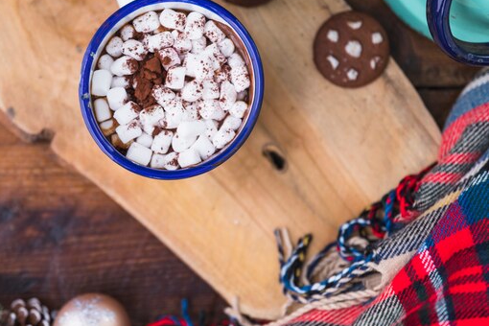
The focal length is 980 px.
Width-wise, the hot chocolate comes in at 78 millimeters.
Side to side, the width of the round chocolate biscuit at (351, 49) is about 41 millimeters.
